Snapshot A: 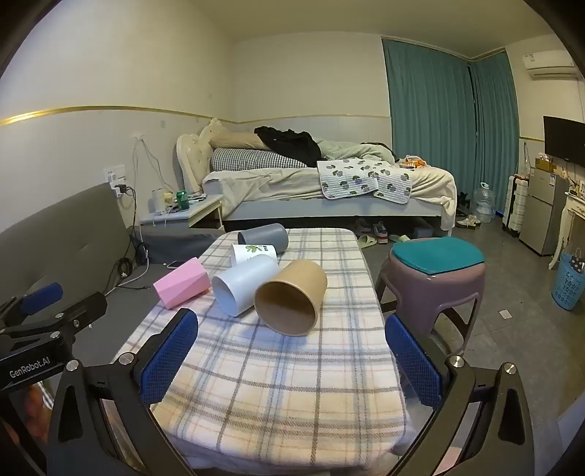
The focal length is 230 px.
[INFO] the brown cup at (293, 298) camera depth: 14.1 inches
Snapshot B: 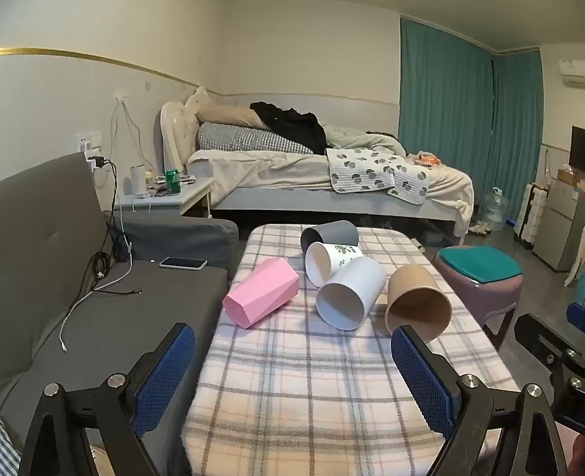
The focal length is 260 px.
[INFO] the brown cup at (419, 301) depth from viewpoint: 13.5 inches
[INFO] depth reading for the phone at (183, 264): 33.3 inches
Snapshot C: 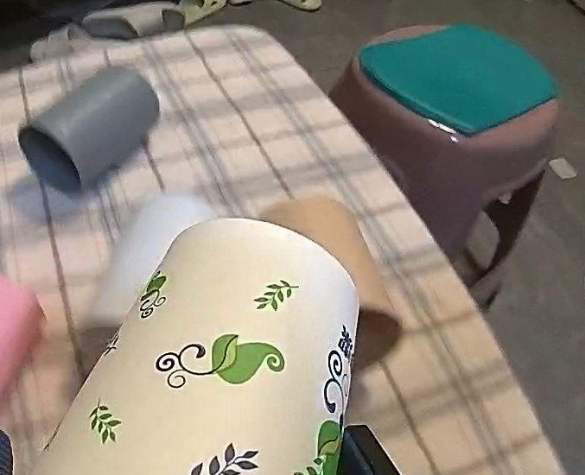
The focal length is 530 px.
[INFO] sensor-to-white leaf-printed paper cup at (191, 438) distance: 3.4 inches
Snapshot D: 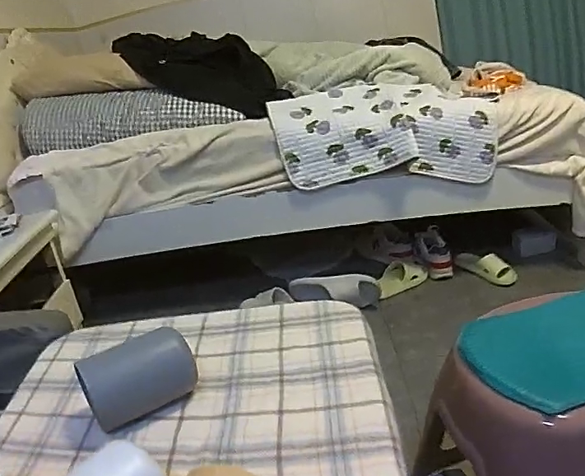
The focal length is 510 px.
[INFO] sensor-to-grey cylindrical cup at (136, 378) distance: 16.3 inches
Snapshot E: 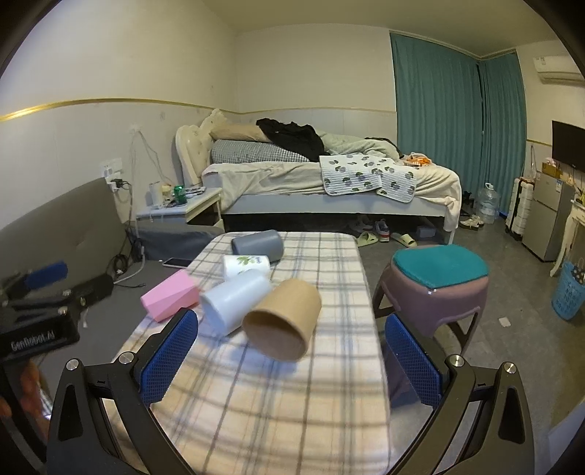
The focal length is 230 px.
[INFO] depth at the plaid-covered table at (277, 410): 8.0 inches
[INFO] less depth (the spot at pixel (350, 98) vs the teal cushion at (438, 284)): the teal cushion at (438, 284)
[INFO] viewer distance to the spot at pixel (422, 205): 55.2 inches
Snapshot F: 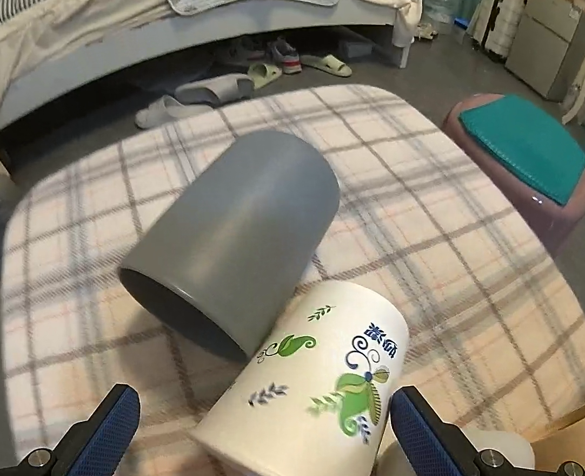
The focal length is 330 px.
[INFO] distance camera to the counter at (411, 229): 8.3 inches
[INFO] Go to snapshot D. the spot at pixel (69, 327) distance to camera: 33.2 inches
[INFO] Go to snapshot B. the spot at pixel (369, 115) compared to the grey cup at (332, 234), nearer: the grey cup at (332, 234)
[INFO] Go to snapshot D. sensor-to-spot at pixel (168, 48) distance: 68.1 inches
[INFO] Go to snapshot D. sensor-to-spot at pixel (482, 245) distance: 71.4 inches
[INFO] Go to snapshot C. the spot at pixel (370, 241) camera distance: 15.8 inches
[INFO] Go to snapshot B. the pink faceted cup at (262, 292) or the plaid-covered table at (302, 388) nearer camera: the plaid-covered table
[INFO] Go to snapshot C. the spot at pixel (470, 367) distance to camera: 13.6 inches
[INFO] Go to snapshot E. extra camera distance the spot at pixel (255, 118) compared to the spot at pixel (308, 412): 95.2 inches
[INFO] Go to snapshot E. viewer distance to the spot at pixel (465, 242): 60.8 inches
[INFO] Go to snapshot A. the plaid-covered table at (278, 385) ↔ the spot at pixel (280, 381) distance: 0.2 inches
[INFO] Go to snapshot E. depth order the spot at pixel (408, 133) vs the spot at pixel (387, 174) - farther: the spot at pixel (408, 133)
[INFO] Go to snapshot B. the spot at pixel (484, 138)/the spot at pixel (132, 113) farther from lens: the spot at pixel (484, 138)
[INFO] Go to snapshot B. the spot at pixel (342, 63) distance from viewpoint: 97.6 inches
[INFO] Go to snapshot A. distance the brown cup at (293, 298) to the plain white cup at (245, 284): 3.2 inches
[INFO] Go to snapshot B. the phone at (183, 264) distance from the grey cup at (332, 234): 23.4 inches
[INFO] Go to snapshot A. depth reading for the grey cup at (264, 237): 19.1 inches
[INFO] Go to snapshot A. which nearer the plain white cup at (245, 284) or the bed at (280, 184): the plain white cup
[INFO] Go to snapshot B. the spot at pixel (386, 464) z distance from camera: 6.0 inches
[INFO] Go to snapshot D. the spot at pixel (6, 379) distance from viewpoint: 31.9 inches
